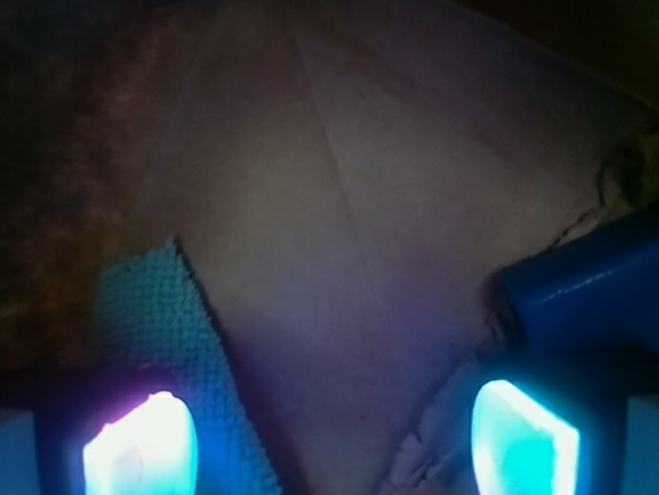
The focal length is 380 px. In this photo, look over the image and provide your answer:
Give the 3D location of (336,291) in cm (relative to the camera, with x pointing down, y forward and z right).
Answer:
(1.0, 8.3, 0.2)

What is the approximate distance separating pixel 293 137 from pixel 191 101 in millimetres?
26

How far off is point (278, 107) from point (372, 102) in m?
0.021

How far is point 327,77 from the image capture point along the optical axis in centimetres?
8.2

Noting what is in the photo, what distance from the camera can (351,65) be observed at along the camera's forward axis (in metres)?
0.081

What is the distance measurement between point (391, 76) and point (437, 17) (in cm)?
1.6

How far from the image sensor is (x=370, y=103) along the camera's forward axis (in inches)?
3.17

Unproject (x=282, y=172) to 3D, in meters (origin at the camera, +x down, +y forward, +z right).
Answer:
(-0.017, 0.083, -0.010)

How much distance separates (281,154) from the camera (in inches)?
3.28

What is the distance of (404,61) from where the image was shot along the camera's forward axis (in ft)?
0.260

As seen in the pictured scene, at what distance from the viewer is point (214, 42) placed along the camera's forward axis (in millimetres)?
84

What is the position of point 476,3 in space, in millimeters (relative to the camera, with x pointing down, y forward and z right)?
(-51, 77, 31)

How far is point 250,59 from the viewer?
8.4 cm

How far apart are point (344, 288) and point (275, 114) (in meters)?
0.042

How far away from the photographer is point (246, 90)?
84 mm

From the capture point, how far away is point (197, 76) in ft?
0.280
